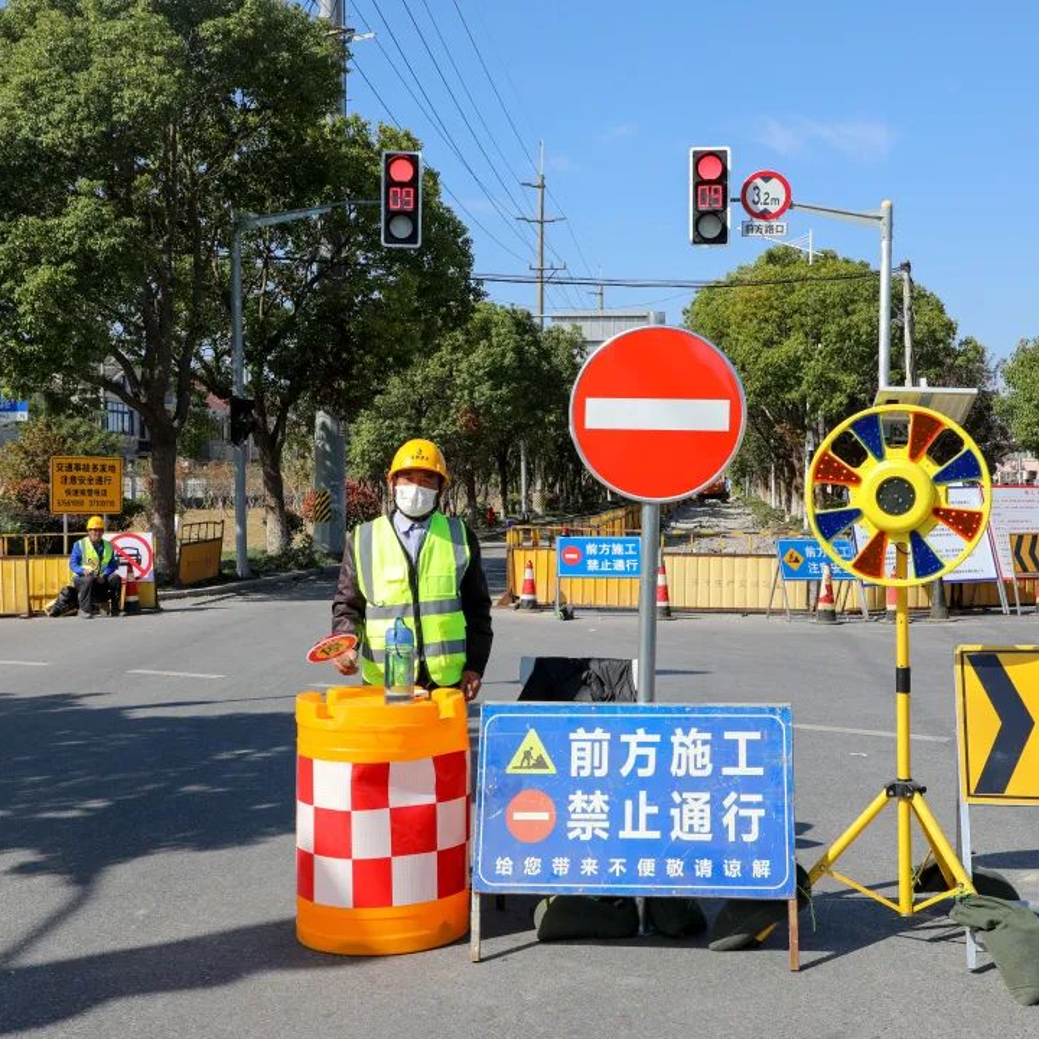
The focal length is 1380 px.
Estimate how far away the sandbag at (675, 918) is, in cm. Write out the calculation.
Edges: (643, 919), (706, 919)
Real span ≈ 24.2 cm
Span in pixels = 706 - 643 = 63 px
Depth = focal length × real span / span in pixels = 1380 × 24.2 / 63 = 530.1 cm
